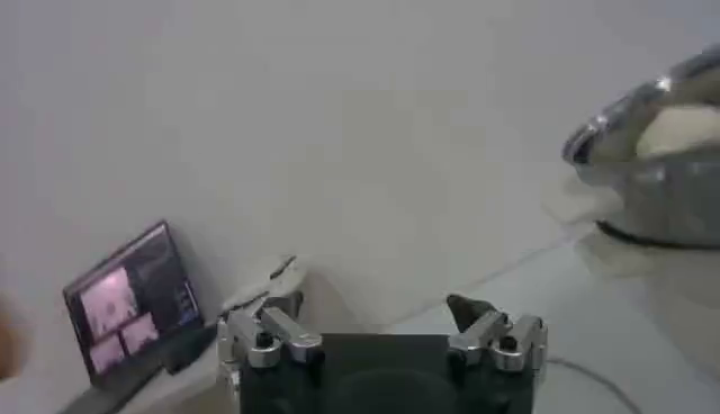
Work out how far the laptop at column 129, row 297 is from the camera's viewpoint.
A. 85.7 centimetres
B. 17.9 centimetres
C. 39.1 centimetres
A

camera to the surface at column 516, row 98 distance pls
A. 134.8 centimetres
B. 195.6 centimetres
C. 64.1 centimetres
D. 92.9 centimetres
C

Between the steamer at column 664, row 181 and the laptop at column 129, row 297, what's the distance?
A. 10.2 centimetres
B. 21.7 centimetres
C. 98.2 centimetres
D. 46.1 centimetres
C

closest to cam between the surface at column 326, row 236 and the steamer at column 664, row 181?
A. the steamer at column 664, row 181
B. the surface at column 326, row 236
A

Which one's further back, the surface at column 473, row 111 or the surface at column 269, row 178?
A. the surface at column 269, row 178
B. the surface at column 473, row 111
A

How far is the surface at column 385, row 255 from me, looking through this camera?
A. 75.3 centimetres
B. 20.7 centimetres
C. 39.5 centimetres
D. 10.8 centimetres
A

